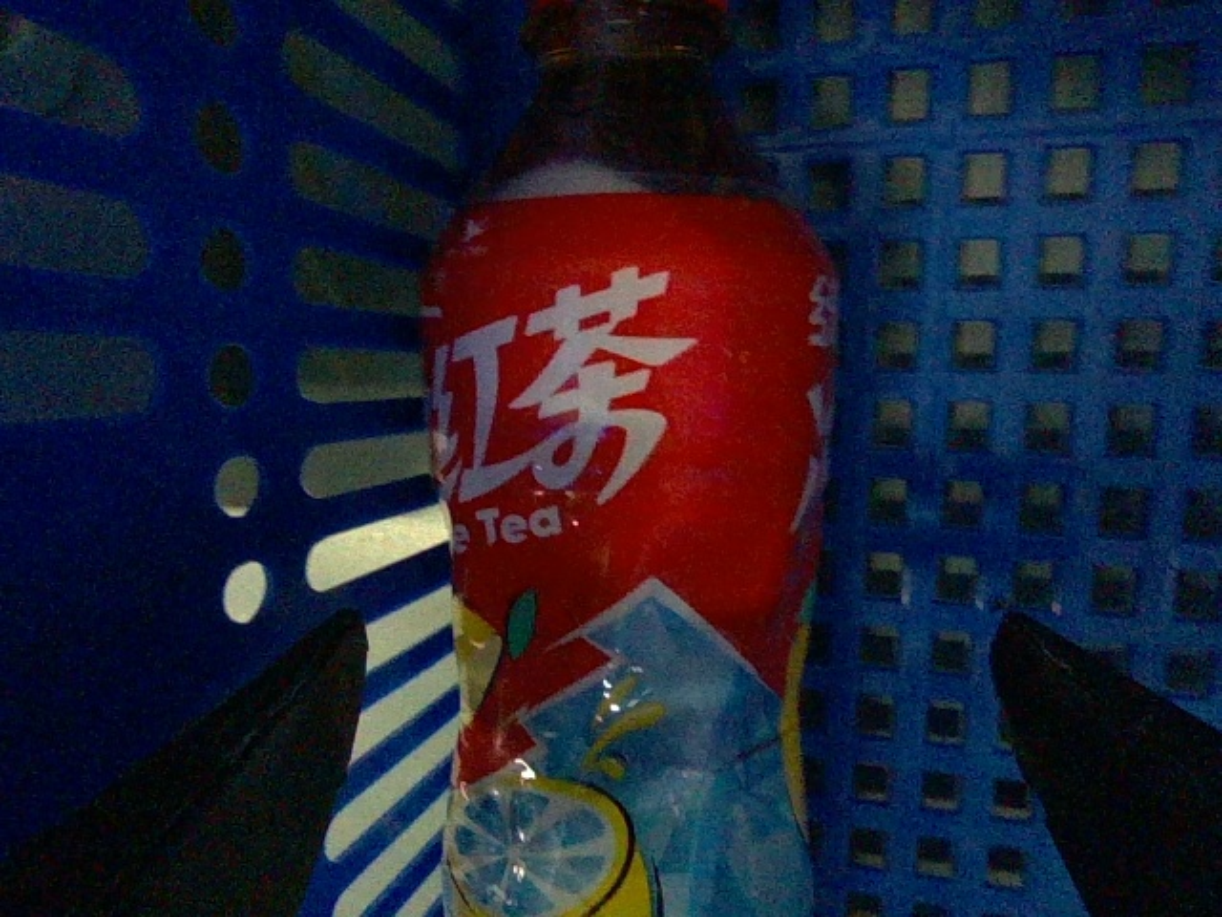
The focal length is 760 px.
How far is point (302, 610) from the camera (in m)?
0.113
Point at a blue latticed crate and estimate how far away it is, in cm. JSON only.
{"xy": [993, 289], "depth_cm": 13.9}
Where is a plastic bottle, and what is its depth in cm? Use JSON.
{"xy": [611, 518], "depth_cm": 10.1}
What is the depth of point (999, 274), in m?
0.139
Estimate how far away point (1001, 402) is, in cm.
14.2
